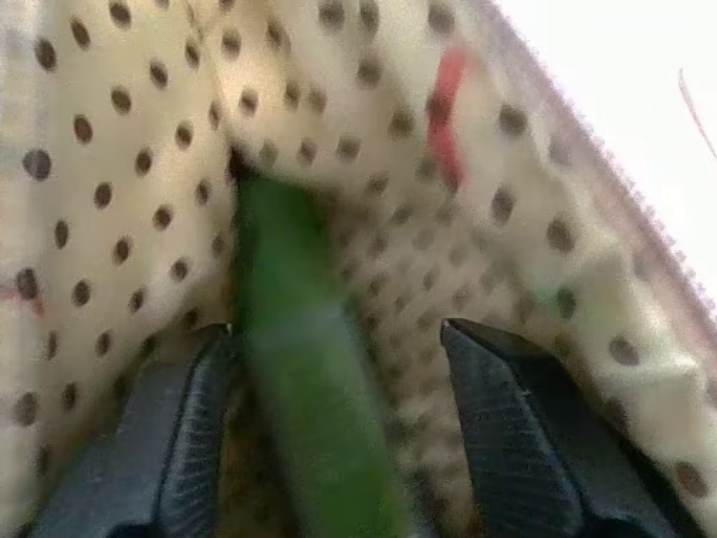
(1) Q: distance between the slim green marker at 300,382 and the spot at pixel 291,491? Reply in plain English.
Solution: Measured point to point, the slim green marker at 300,382 and the spot at pixel 291,491 are 2.0 cm apart.
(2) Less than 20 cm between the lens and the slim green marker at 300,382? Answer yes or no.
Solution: Yes.
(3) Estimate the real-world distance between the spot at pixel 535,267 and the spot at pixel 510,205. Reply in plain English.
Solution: The estimated distance from the spot at pixel 510,205 to the spot at pixel 535,267 is 1.0 cm.
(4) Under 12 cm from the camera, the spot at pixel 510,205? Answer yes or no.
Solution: Yes.
